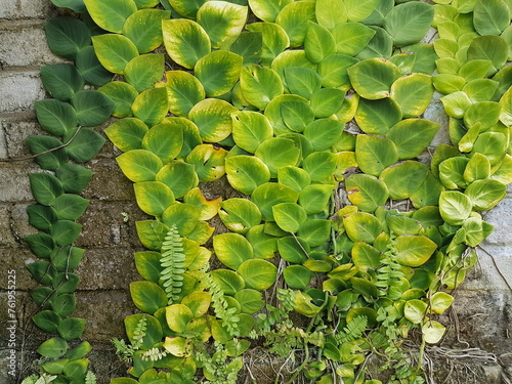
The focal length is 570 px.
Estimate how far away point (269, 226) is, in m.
1.016
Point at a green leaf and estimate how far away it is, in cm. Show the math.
Pixel: (413, 136)
Edge pixels: (394, 143), (438, 124)
Span in the image = √((438 − 394)² + (143 − 124)²) = 48 px
Actual span ≈ 8.5 cm
Distance from the camera = focal length × actual span ÷ span in the image = 570 × 8.5 ÷ 48 = 100.9 cm
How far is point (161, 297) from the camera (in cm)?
102.8
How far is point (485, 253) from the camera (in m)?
1.013
